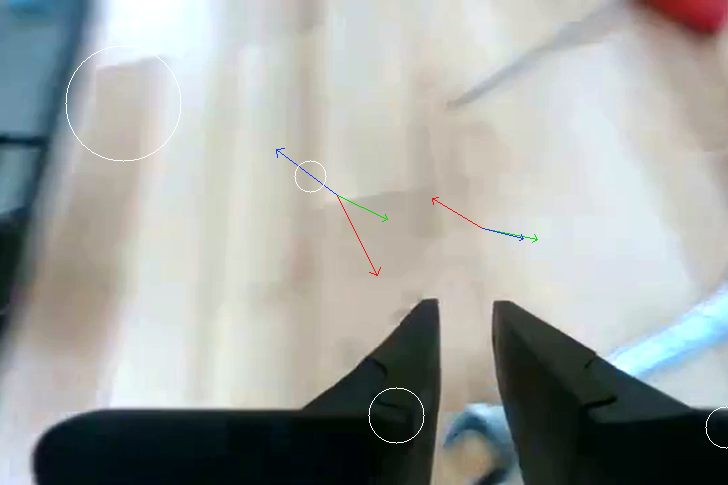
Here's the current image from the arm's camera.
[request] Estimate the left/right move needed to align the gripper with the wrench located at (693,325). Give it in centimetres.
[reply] Right by 7.4 centimeters
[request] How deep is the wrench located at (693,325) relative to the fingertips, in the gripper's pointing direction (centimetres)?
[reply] 2.5 centimeters
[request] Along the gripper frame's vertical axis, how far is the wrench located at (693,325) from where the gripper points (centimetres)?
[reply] Down by 1.7 centimeters
